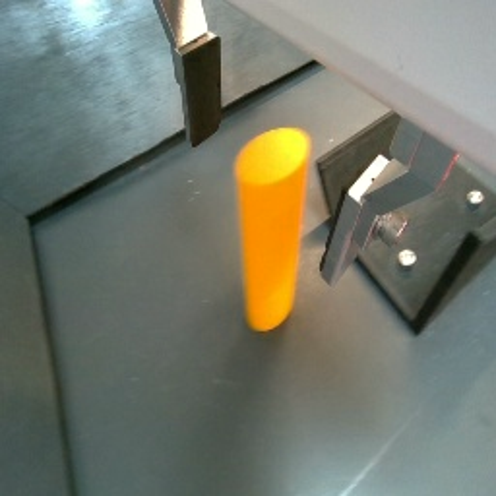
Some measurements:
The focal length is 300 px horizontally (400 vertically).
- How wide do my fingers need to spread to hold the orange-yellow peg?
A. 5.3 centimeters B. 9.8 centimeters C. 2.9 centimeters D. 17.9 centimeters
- C
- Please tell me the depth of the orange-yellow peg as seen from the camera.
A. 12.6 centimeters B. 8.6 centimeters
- A
